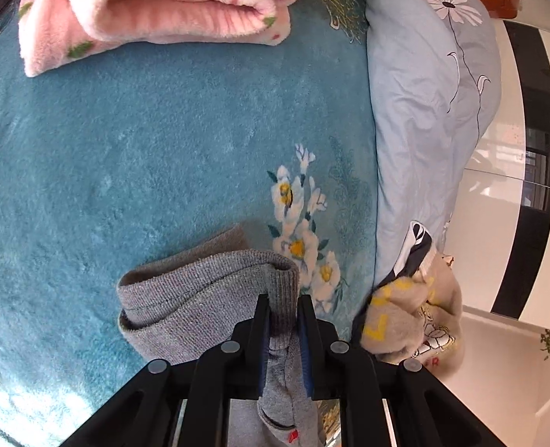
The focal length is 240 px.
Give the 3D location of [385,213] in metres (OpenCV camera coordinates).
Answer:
(0.200, -0.020, 0.399)

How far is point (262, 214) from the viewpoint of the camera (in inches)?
8.96

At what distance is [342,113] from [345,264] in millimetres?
224

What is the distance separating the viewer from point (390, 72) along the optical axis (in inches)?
11.88

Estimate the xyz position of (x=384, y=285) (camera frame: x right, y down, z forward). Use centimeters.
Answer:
(22.3, 12.5, 44.0)

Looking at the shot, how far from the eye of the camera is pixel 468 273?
4.200 feet

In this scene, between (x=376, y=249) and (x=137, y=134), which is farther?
(x=376, y=249)

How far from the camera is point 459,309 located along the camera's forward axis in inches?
18.84

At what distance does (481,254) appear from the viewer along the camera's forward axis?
1174mm

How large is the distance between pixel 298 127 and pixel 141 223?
0.593 feet

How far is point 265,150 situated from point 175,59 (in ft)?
0.386

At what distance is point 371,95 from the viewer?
1.103 ft

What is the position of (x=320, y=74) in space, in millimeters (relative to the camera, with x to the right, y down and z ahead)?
(54, -186, 250)

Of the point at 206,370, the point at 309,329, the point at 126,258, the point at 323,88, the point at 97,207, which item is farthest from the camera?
the point at 323,88

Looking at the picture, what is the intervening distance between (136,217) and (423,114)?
43.8cm

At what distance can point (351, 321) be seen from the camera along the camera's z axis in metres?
0.416

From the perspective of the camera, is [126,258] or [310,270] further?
[310,270]

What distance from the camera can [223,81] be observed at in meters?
0.170

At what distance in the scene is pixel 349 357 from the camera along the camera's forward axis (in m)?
0.067

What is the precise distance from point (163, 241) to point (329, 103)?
0.248 meters

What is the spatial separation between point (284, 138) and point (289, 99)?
0.045 metres

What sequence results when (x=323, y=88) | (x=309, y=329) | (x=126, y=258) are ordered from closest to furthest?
(x=309, y=329)
(x=126, y=258)
(x=323, y=88)

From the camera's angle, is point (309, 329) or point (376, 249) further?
point (376, 249)
